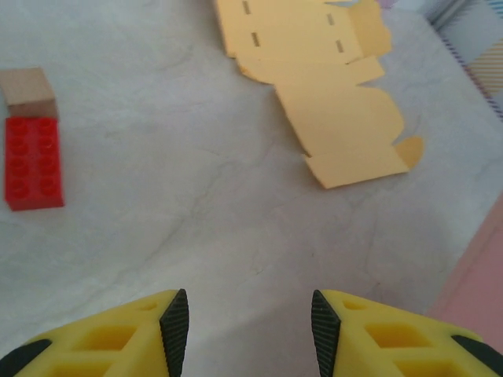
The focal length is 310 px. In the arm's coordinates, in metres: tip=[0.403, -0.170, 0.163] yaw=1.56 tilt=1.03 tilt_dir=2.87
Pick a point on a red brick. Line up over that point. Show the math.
Red brick: at (33, 161)
Where the gripper would land: (166, 339)
Error right in the picture ~ -0.105 m
Error up in the picture ~ 0.104 m
Picture right, in the arm's axes = (cos(yaw), sin(yaw)) = (cos(1.56), sin(1.56)) = (0.011, 1.000)
Picture up, in the arm's axes = (-sin(yaw), cos(yaw)) = (-1.000, 0.011)
Move = error right * picture right + error up * picture up = -0.105 * (0.011, 1.000) + 0.104 * (-1.000, 0.011) = (-0.105, -0.104) m
New position = tip + move = (0.403, -0.170) + (-0.105, -0.104) = (0.298, -0.274) m
Distance to move = sqrt((-0.105)**2 + (-0.104)**2) = 0.148 m
Lined up before moving (within 0.02 m)? 0.148 >= 0.02, so no
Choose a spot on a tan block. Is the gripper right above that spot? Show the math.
Tan block: at (28, 90)
Where the gripper would land: (166, 339)
Error right in the picture ~ -0.121 m
Error up in the picture ~ 0.153 m
Picture right, in the arm's axes = (cos(yaw), sin(yaw)) = (cos(1.56), sin(1.56)) = (0.011, 1.000)
Picture up, in the arm's axes = (-sin(yaw), cos(yaw)) = (-1.000, 0.011)
Move = error right * picture right + error up * picture up = -0.121 * (0.011, 1.000) + 0.153 * (-1.000, 0.011) = (-0.154, -0.119) m
New position = tip + move = (0.403, -0.170) + (-0.154, -0.119) = (0.249, -0.289) m
Distance to move = sqrt((-0.154)**2 + (-0.119)**2) = 0.195 m
Lined up (within 0.02 m)? 0.195 >= 0.02, so no
